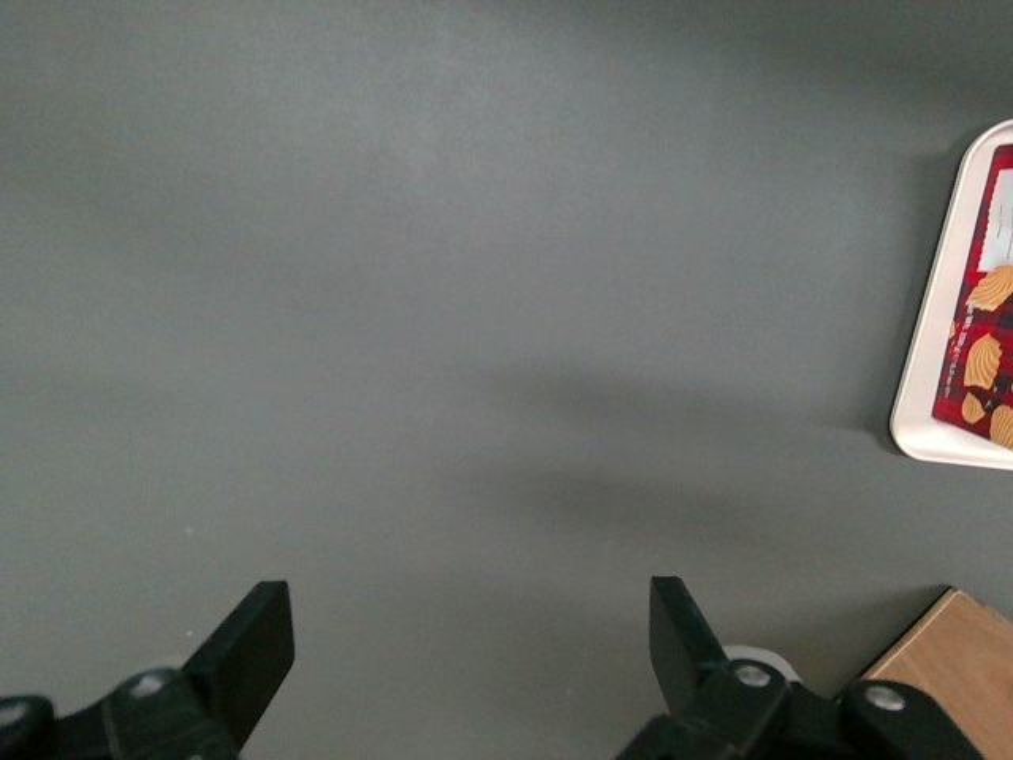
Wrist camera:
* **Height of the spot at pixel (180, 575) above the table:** 0.0 centimetres.
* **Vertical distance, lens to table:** 50.2 centimetres.
